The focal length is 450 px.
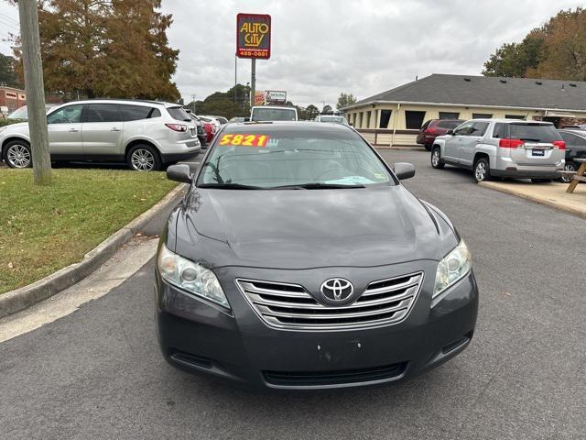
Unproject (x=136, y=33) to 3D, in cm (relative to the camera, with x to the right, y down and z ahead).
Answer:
(-836, -998, 2394)

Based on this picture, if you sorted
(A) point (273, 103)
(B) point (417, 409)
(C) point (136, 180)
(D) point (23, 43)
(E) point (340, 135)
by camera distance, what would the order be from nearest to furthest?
1. (B) point (417, 409)
2. (E) point (340, 135)
3. (D) point (23, 43)
4. (C) point (136, 180)
5. (A) point (273, 103)

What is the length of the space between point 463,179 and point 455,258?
11.1m

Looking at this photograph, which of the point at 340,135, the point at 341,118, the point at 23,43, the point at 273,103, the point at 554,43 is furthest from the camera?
the point at 554,43

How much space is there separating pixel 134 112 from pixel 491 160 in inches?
358

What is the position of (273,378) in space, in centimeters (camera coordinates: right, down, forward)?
(-10, 81, 228)

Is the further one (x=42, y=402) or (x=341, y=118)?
(x=341, y=118)

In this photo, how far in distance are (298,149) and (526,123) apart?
9.49m

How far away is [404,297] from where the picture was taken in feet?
7.59

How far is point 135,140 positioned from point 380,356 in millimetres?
9632

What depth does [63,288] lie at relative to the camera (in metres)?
4.34

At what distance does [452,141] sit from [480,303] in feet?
36.0

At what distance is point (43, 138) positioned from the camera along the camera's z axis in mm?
7496

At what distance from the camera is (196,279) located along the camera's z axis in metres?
2.40

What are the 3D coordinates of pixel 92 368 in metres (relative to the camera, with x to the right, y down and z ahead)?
(-1.33, 0.99, 2.97)

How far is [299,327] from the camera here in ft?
7.20

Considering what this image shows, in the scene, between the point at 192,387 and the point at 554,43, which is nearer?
the point at 192,387

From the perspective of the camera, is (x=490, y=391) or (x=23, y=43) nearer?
(x=490, y=391)

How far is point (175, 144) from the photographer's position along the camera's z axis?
10.6m

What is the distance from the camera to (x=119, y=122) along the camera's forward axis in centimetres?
1054

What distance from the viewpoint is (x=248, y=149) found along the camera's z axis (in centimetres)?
407

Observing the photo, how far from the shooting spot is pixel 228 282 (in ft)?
7.55

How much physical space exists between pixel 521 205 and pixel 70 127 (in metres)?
10.1
